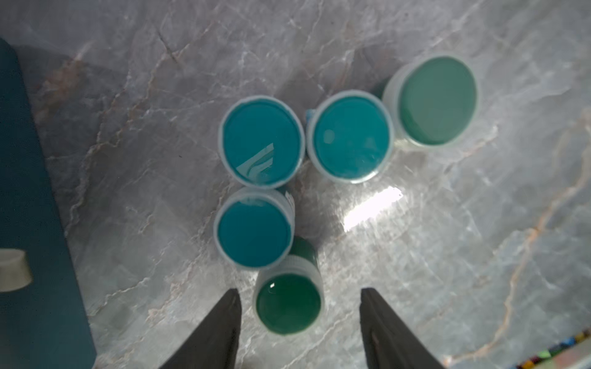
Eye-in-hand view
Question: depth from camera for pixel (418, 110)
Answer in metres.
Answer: 0.077 m.

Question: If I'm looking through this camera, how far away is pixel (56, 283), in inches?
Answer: 4.6 in or so.

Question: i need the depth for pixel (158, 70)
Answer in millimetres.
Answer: 102 mm.

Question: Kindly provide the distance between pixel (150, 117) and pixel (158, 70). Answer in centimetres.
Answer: approx 2.2 cm

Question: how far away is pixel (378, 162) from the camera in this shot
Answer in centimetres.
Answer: About 8.0 cm from the camera.

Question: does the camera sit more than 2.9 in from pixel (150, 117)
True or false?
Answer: True.

